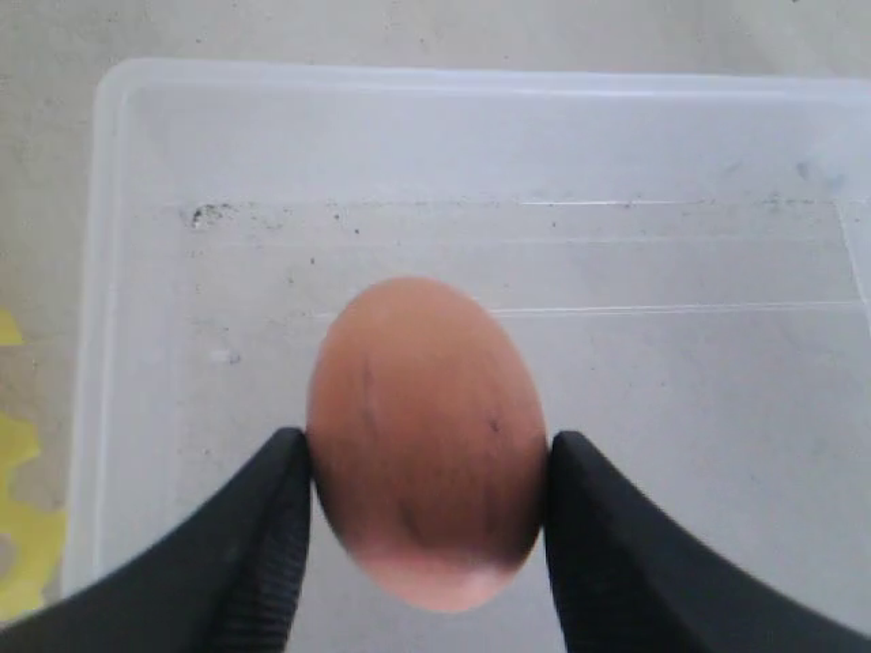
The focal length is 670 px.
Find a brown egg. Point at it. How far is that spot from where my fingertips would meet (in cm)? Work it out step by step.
Where the fingertips would meet: at (430, 476), depth ≈ 12.0 cm
Brown egg: at (428, 441), depth ≈ 10.0 cm
Forward = object depth - fingertip depth = 10.0 - 12.0 = -2.0 cm
Right of the fingertips ≈ 0.0 cm
Down from the fingertips ≈ -1.0 cm
Straight-line distance = sqrt(forward^2 + right^2 + down^2) = sqrt((-2.0)^2 + 0.0^2 + (-1.0)^2) = 2.2 cm
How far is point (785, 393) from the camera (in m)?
0.215
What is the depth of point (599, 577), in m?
0.089
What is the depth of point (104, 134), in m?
0.205
